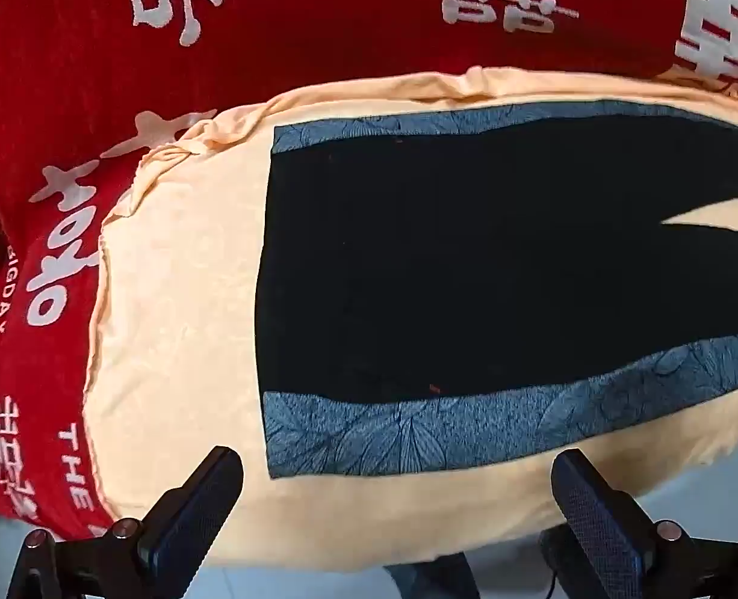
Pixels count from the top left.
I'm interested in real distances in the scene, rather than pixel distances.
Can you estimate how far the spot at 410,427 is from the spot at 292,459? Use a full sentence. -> From the spot at 292,459 to the spot at 410,427 it is 9.1 cm.
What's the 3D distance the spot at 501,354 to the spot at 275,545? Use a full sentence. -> The distance separating the spot at 501,354 and the spot at 275,545 is roughly 24.3 cm.
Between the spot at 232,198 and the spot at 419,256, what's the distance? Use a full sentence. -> The real-world distance between the spot at 232,198 and the spot at 419,256 is approximately 20.9 cm.
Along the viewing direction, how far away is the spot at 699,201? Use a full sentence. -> The spot at 699,201 is at a depth of 28.5 cm.
